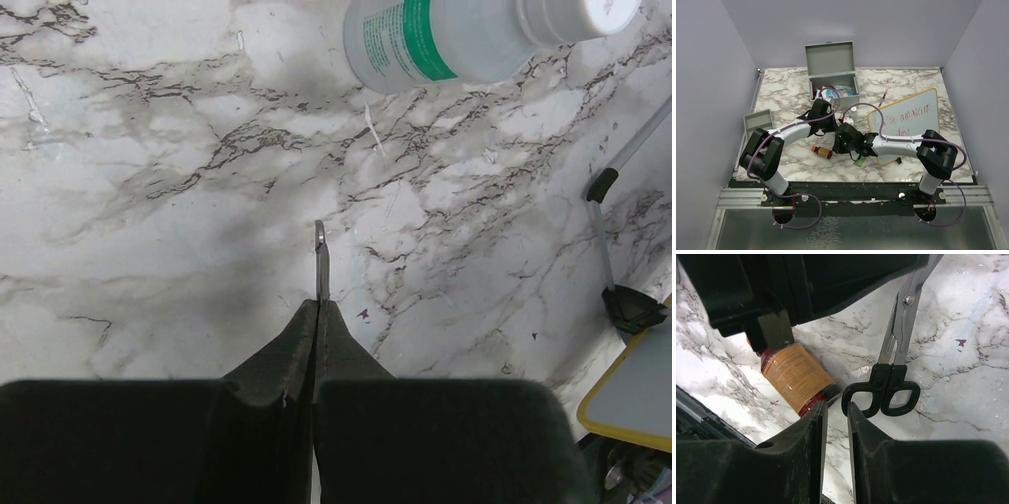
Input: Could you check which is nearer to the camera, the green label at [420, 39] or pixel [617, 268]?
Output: the green label at [420, 39]
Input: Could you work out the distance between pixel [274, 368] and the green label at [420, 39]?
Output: 11.7 cm
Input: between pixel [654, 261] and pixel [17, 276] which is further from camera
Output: pixel [654, 261]
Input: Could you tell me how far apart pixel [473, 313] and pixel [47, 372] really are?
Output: 22.1 cm
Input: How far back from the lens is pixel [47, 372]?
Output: 15.3 cm
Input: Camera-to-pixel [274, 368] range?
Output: 8.6 cm
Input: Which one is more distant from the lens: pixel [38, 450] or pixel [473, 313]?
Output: pixel [473, 313]
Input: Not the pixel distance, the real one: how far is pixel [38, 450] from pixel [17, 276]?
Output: 14.3 cm
